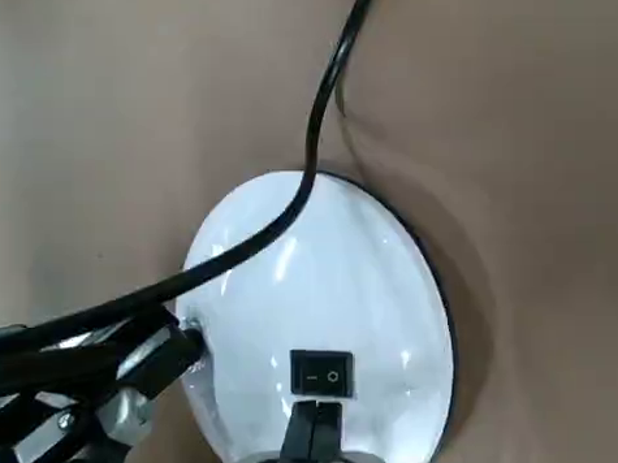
How far is the black rocker switch at pixel (x=322, y=376) from me, looking through this camera in cm? A rough figure will do. Number only.
19

Is the surface at (x=95, y=146) nearer the camera than the surface at (x=223, y=232), or is it the reverse?
surface at (x=223, y=232)

Is the surface at (x=203, y=148) or the surface at (x=558, y=138) the nearer one?
surface at (x=558, y=138)

Measure the black rocker switch at pixel (x=322, y=376) to the surface at (x=474, y=8), straight line. (in cm) A rough figure will do. Number only.
14

What's the depth of the surface at (x=344, y=436) in this frame in cm? A rough figure will do. Number only.
19

How far into the scene is the surface at (x=445, y=181), counting from the camera in cm? A rough figure will do. Number only.
18

Depth of the surface at (x=474, y=8) from the viewer in cm? A rough figure will do. Number only.
17

